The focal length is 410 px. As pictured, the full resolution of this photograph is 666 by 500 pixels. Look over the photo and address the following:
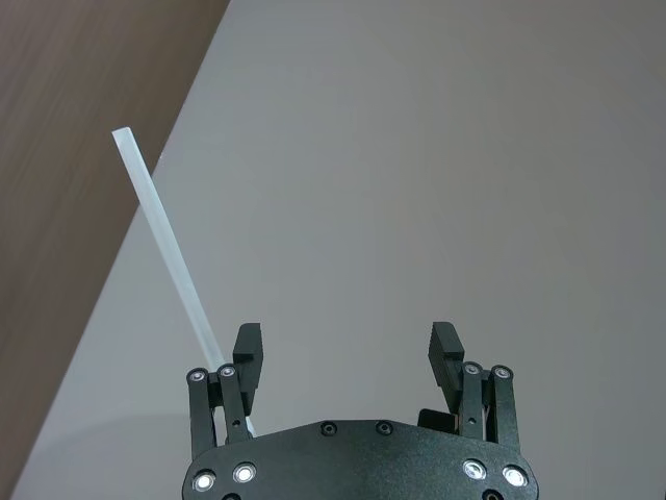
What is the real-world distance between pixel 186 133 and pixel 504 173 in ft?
1.904

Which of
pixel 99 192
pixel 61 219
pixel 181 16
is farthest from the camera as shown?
pixel 181 16

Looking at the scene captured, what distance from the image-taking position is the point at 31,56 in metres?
0.408

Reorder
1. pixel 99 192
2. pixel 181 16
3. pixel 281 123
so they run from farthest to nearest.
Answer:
pixel 281 123
pixel 181 16
pixel 99 192

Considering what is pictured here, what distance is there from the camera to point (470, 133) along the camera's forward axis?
0.749 m

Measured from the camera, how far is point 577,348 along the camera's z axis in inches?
26.92

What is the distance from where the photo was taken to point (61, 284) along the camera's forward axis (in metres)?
0.577

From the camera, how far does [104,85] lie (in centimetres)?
52.6

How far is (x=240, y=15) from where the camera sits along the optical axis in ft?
2.635

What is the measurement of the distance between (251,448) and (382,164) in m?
0.663

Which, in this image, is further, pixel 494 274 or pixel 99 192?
pixel 494 274

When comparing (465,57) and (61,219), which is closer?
(61,219)

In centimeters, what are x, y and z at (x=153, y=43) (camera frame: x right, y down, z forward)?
(-26.5, -30.9, 60.2)

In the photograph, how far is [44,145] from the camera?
0.461 meters

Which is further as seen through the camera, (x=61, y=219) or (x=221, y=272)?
(x=221, y=272)

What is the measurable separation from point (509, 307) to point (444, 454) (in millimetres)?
637

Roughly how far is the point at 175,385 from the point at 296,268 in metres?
0.281

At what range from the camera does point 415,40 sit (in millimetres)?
782

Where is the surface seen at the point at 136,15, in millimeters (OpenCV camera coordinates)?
(-262, -318, 544)

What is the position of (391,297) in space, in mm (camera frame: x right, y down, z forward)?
(104, 79, 715)

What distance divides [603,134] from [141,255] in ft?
2.830

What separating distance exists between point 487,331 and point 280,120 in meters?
0.525

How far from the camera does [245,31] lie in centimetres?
79.1
